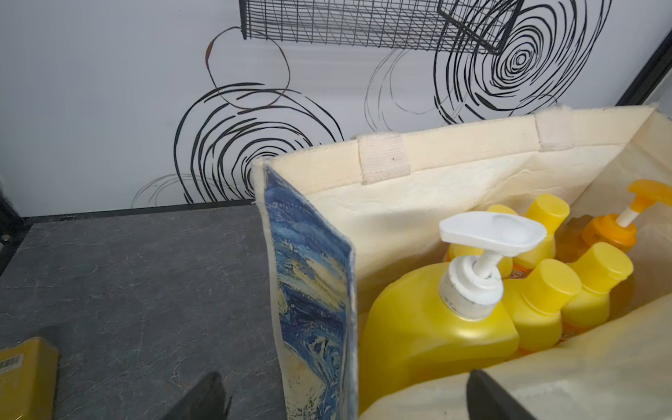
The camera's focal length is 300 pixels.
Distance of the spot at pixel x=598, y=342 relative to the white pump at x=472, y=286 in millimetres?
83 mm
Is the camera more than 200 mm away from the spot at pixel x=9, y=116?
yes
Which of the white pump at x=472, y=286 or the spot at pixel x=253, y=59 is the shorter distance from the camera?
the white pump at x=472, y=286
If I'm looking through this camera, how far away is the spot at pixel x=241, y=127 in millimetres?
514 mm
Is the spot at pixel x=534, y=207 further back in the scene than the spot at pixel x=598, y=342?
yes
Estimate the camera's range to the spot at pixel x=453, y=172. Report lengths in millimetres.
223 mm
